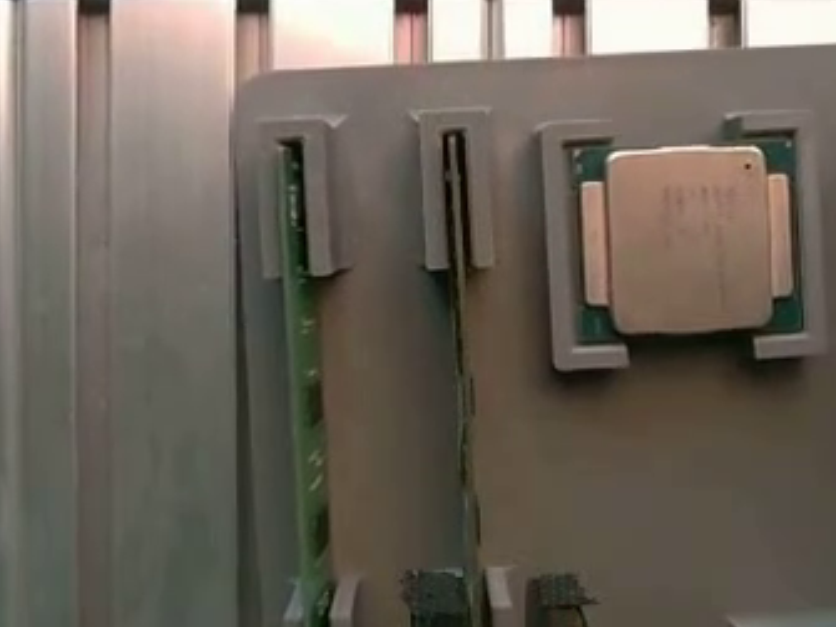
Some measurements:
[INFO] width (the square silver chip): 1.5 inches
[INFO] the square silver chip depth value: 8.9 inches
